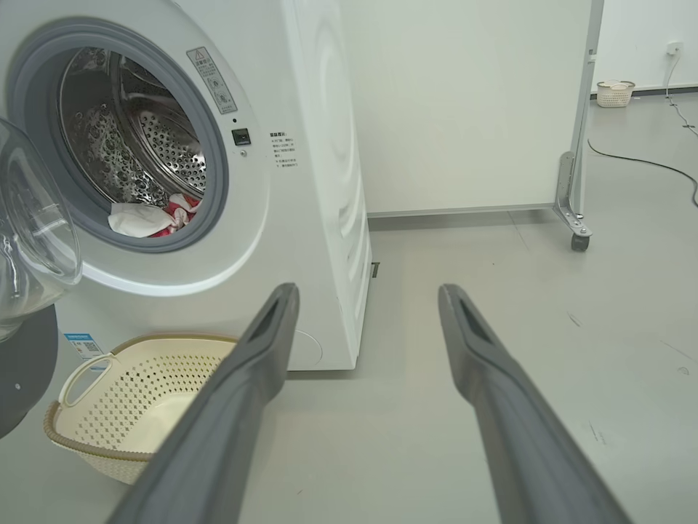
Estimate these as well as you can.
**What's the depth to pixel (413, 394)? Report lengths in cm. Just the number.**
61.9

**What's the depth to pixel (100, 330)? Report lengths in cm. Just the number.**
66.3

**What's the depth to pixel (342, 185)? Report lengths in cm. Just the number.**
62.2

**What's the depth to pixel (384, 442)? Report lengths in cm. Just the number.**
54.5

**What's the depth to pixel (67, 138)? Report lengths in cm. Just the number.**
54.8

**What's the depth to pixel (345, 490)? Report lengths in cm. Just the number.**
48.6

